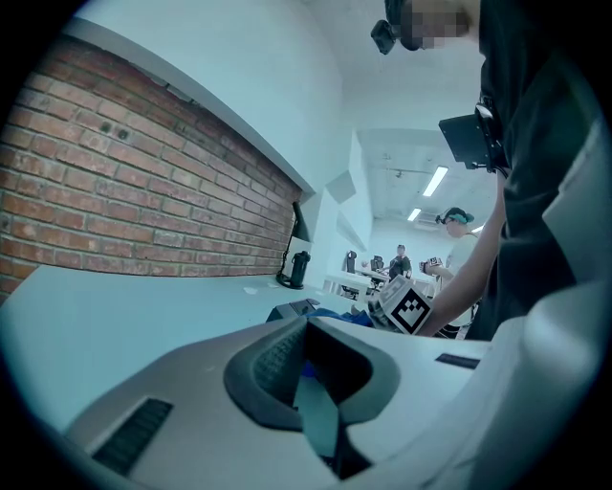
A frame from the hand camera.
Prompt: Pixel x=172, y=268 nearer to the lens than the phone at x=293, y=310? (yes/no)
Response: No.

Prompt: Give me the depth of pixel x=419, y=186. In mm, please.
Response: 3063

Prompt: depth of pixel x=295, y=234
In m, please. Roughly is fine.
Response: 0.85

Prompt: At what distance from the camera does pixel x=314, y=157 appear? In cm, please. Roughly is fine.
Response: 92

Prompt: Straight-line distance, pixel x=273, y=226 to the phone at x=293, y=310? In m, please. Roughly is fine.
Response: 0.70

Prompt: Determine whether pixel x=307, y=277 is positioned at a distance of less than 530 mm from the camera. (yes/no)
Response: No.

